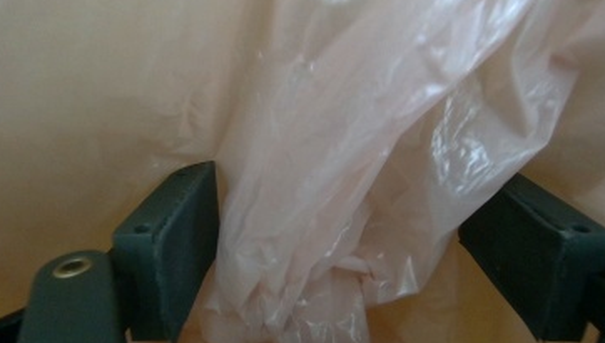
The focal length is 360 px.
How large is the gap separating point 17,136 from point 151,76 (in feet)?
0.126

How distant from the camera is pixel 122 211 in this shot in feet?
0.334

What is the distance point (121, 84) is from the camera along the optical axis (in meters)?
0.091

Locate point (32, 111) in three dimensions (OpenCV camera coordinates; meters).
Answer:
(-0.069, -0.015, 0.092)

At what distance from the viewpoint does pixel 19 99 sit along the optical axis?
9.2 cm

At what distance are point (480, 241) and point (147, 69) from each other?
93 mm

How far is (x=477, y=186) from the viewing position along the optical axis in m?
0.077

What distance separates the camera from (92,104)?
9.2 centimetres

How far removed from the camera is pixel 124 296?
0.214ft

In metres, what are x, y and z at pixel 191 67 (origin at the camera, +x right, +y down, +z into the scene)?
(-0.028, -0.026, 0.091)

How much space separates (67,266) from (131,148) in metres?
0.042

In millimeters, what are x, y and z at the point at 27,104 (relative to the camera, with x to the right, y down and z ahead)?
(-70, -17, 92)

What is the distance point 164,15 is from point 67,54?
2.7 centimetres

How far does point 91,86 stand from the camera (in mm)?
91

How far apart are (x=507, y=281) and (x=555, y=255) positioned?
0.053ft

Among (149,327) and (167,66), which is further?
(167,66)

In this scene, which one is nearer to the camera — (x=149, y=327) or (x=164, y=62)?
(x=149, y=327)

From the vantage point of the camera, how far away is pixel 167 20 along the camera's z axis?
9.0cm

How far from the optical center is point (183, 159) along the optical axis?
94mm

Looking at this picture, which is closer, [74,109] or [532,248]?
[532,248]
